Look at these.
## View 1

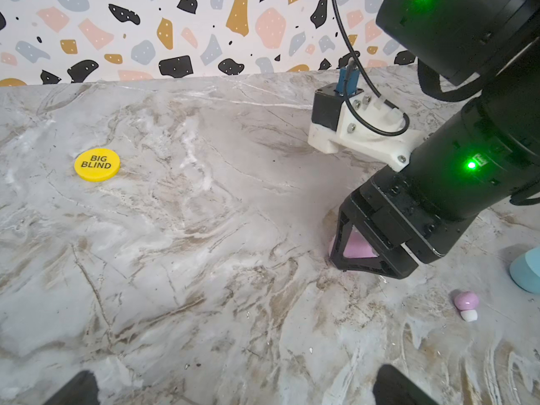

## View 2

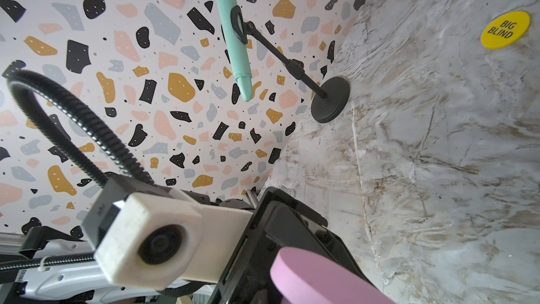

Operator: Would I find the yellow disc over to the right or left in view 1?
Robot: left
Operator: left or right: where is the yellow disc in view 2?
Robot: right
